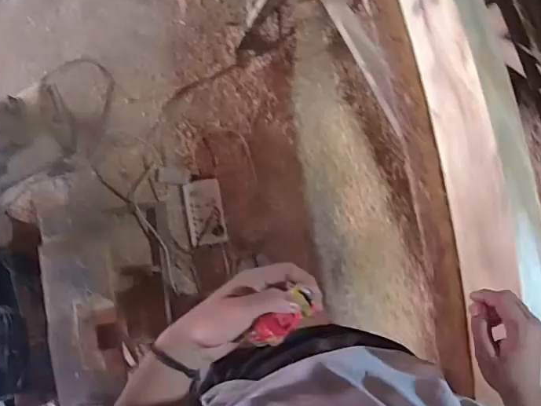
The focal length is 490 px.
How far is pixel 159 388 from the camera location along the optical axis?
16.74 inches

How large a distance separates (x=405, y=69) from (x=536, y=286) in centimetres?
46.3

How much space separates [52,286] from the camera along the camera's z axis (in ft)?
3.245

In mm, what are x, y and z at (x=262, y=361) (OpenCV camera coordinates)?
(-10, 194, 574)

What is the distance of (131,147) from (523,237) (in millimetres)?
1242

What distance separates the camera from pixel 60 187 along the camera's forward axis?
4.832 feet

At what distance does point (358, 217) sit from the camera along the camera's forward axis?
4.829 feet

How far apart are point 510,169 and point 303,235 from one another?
0.884 metres

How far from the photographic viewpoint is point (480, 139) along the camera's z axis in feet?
2.225

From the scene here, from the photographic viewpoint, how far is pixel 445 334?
804 millimetres

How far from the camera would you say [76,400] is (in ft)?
3.220

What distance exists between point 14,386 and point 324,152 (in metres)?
1.145

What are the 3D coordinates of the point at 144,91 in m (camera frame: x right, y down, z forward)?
(-0.421, -0.373, 1.547)

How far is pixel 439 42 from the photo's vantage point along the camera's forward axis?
2.464 ft

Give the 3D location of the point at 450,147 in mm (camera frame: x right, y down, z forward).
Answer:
(308, -95, 785)

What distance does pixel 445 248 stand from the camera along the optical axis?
822mm
